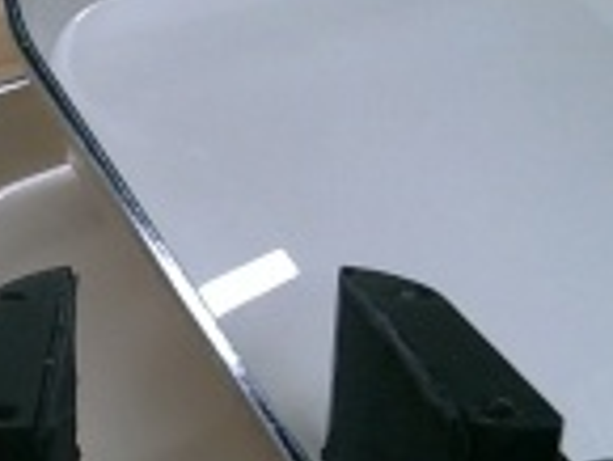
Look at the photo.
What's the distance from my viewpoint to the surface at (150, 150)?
154mm
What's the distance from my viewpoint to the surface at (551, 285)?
168mm
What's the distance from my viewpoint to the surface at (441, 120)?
181mm
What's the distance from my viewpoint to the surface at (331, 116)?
173mm
